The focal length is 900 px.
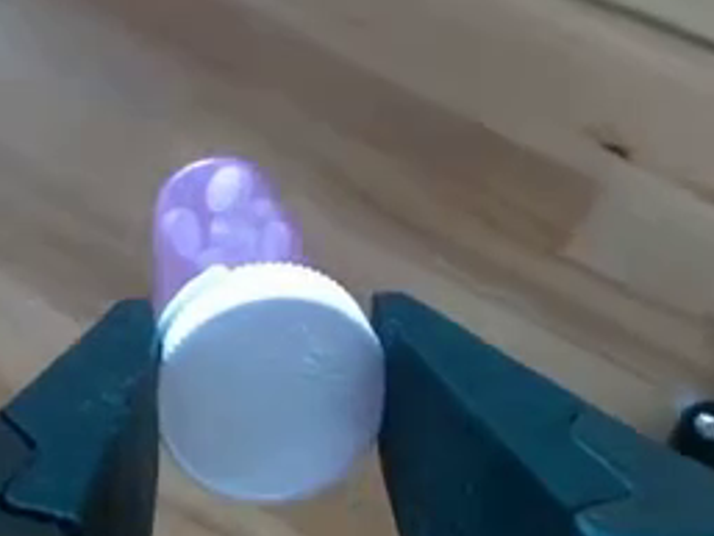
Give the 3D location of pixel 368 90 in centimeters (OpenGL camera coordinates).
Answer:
(0.4, 7.9, -39.9)

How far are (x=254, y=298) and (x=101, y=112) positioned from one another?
33.6 cm

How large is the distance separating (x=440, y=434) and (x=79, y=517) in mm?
37

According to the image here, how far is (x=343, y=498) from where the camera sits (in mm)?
423

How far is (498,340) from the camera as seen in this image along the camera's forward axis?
0.411 metres

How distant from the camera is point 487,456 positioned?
3.05 inches

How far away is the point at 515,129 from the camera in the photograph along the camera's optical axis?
1.310 feet

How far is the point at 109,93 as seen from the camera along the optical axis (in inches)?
15.89

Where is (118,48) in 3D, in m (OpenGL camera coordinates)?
(-0.111, 0.102, -0.401)

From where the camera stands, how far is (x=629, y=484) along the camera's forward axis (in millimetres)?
69

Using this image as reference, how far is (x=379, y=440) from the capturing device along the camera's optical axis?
104mm

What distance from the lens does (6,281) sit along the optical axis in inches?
16.42

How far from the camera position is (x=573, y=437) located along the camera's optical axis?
7.6 cm

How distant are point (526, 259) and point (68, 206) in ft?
0.683

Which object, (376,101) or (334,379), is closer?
(334,379)

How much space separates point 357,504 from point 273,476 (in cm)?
33.0

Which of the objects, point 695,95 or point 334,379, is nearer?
point 334,379

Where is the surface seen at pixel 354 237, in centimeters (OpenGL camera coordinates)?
(-0.3, 1.4, -40.8)

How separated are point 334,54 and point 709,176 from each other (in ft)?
0.531

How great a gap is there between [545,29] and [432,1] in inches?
1.92

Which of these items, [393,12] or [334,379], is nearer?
[334,379]
